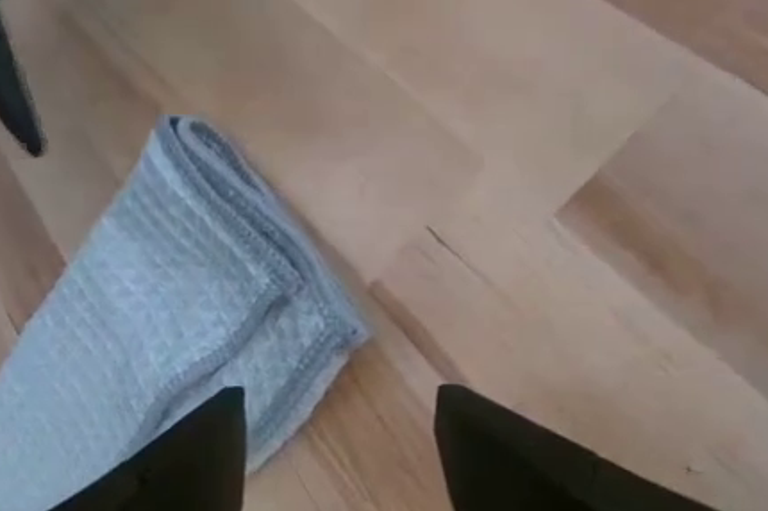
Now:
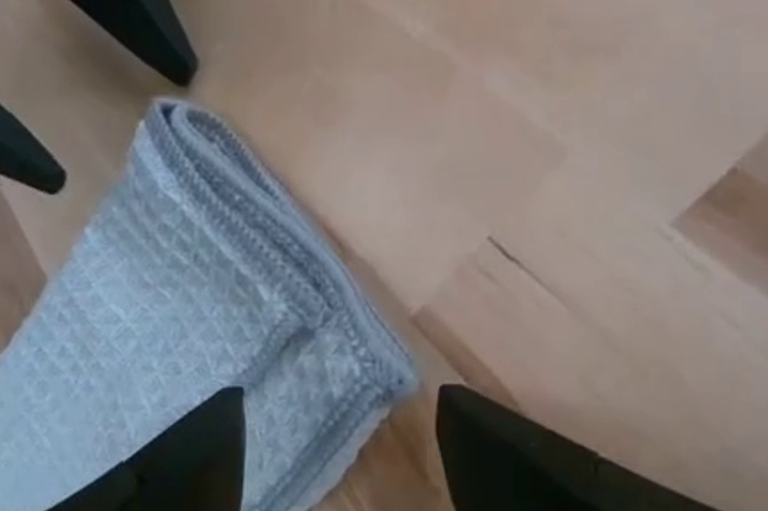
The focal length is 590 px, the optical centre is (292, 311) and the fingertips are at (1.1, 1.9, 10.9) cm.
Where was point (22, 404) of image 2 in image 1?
[45, 366]
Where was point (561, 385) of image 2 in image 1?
[476, 338]
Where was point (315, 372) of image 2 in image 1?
[290, 329]
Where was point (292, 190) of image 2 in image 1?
[274, 187]
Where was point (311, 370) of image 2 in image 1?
[287, 328]
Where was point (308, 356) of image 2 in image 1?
[286, 318]
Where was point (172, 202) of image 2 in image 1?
[178, 197]
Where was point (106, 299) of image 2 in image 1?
[120, 276]
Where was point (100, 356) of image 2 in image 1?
[114, 325]
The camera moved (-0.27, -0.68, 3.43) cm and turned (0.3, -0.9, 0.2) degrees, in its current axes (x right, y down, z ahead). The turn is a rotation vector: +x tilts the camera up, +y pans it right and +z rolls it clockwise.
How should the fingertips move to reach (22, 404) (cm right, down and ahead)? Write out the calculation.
Same point in image 1: (45, 366)
Lens distortion: small
Corrected for the turn = (45, 366) rotated by (-0.3, 0.9, -0.2) degrees = (56, 370)
Shift in x = 56 - 22 = 34 px
Pixels from centre = 56 - 292 = -236 px
Depth = (focal length * move right - pixels from centre * move ahead) / shift = (590 * (-0.27) - (-236) * 3.43) / 34 = (-159.3 - (-809.48)) / 34 = 650.18 / 34 = 19.1 cm
Right of the camera = (x - centre x) * depth / focal length = (22 - 292) * 19.1 / 590 = -8.7 cm
Down from the camera = (y - centre y) * depth / focal length = (404 - 311) * 19.1 / 590 = 3.0 cm
From the fingertips = (right, down, depth) - fingertips = (-8.7, 3.0, 19.1) - (1.1, 1.9, 10.9) = (-9.8, 1.1, 8.2) cm
Between the fingers? no
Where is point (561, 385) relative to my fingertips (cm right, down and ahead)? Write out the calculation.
Same point in image 1: (476, 338)
Lens distortion: small
Corrected for the turn = (476, 338) rotated by (-0.3, 0.9, -0.2) degrees = (486, 341)
Shift in x = 486 - 561 = -75 px
Pixels from centre = 486 - 292 = 194 px
Depth = (focal length * move right - pixels from centre * move ahead) / shift = (590 * (-0.27) - 194 * 3.43) / (-75) = (-159.3 - 665.42) / (-75) = -824.72 / (-75) = 11.0 cm
Right of the camera = (x - centre x) * depth / focal length = (561 - 292) * 11.0 / 590 = 5.0 cm
Down from the camera = (y - centre y) * depth / focal length = (385 - 311) * 11.0 / 590 = 1.4 cm
From the fingertips = (right, down, depth) - fingertips = (5.0, 1.4, 11.0) - (1.1, 1.9, 10.9) = (3.9, -0.5, 0.1) cm
Between the fingers? maybe
